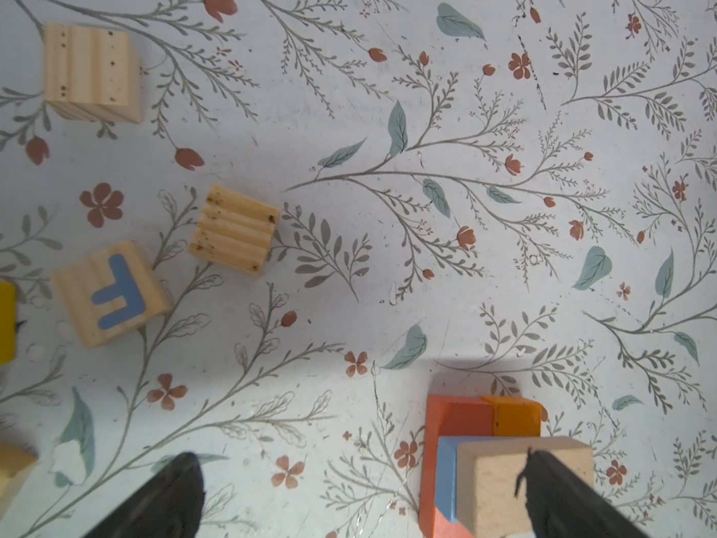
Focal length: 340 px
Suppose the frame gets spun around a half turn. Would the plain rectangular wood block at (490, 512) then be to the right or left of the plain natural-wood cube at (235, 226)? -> Left
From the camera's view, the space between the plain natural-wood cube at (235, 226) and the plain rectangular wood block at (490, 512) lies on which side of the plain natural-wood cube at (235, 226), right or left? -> Right
